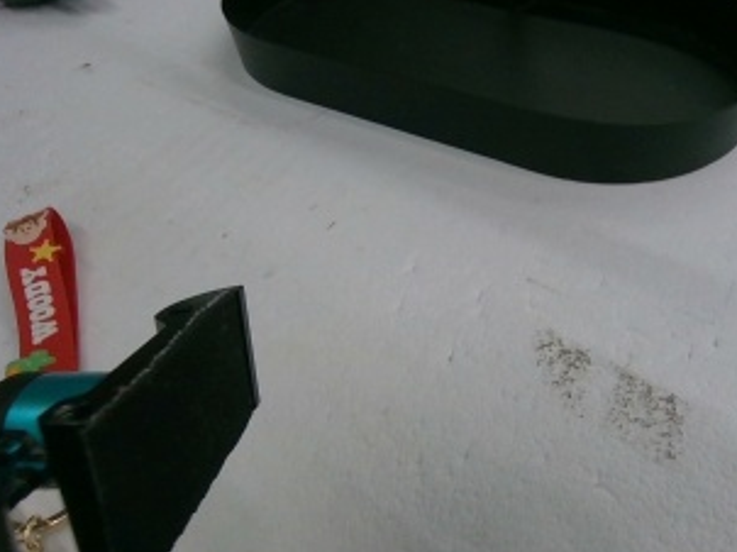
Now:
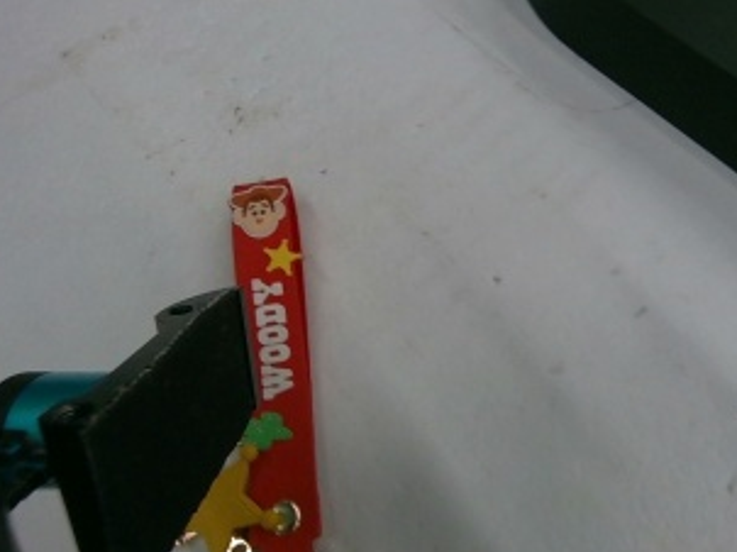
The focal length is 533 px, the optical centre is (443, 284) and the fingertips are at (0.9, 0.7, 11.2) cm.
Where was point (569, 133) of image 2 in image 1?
[279, 139]
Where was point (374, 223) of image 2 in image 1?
[131, 226]
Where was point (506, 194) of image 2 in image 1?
[232, 184]
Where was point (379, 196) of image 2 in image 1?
[136, 210]
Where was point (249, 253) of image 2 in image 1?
[18, 254]
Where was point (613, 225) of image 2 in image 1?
[312, 182]
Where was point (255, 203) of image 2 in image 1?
[22, 225]
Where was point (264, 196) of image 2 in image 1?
[30, 218]
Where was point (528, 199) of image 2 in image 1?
[248, 183]
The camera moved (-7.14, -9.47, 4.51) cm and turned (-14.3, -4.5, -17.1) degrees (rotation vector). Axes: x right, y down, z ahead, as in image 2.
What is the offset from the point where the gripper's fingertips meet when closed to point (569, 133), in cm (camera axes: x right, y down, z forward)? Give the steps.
Match in image 1: (279, 139)
Lens distortion: small
Without the rotation = (279, 139) rotated by (14.3, 4.5, 17.1) degrees = (382, -53)
Shift in x = 382 - 569 = -187 px
Pixels from centre = 382 - 443 = -61 px
Depth = (focal length * move right - pixels from centre * move ahead) / shift = (533 * (-7.14) - (-61) * 4.51) / (-187) = (-3805.62 - (-275.11)) / (-187) = -3530.51 / (-187) = 18.9 cm
Right of the camera = (x - centre x) * depth / focal length = (569 - 443) * 18.9 / 533 = 4.5 cm
Down from the camera = (y - centre y) * depth / focal length = (133 - 284) * 18.9 / 533 = -5.4 cm
Offset = (right, down, depth) - fingertips = (4.5, -5.4, 18.9) - (0.9, 0.7, 11.2) = (3.6, -6.1, 7.7) cm
Between the fingers? no
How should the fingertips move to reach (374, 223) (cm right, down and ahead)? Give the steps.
Match in image 1: (131, 226)
Lens distortion: small
Without the rotation = (131, 226) rotated by (14.3, 4.5, 17.1) degrees = (214, 2)
Shift in y = 2 - 223 = -221 px
Pixels from centre = 2 - 284 = -282 px
Depth = (focal length * move down - pixels from centre * move ahead) / shift = (533 * (-9.47) - (-282) * 4.51) / (-221) = (-5047.51 - (-1271.82)) / (-221) = -3775.69 / (-221) = 17.1 cm
Right of the camera = (x - centre x) * depth / focal length = (374 - 443) * 17.1 / 533 = -2.2 cm
Down from the camera = (y - centre y) * depth / focal length = (223 - 284) * 17.1 / 533 = -2.0 cm
Offset = (right, down, depth) - fingertips = (-2.2, -2.0, 17.1) - (0.9, 0.7, 11.2) = (-3.1, -2.7, 5.9) cm
Between the fingers? no
